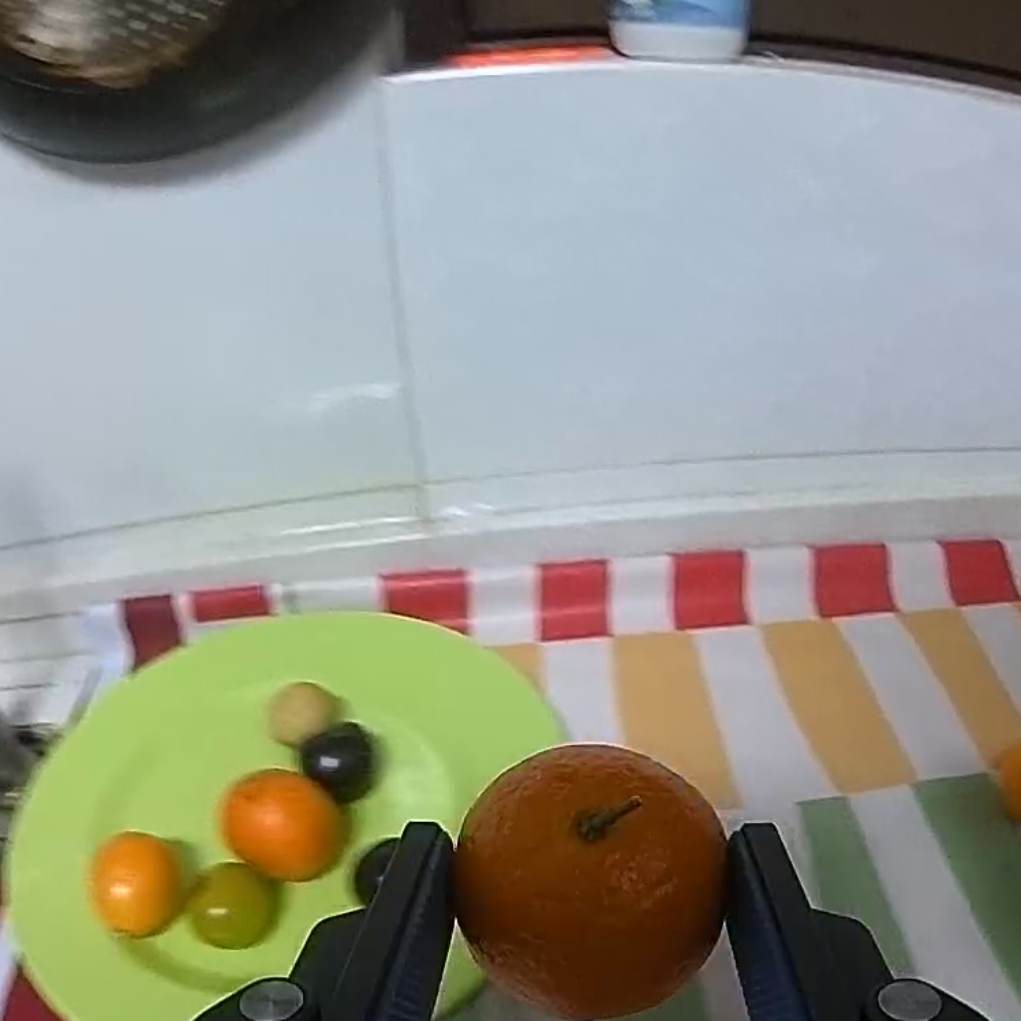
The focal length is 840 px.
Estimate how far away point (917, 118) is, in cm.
29.6
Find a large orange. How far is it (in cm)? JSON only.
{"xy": [586, 859], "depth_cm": 10.2}
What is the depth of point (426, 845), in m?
0.106
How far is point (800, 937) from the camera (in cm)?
8.7
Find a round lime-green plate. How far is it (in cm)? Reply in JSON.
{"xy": [154, 754], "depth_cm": 31.3}
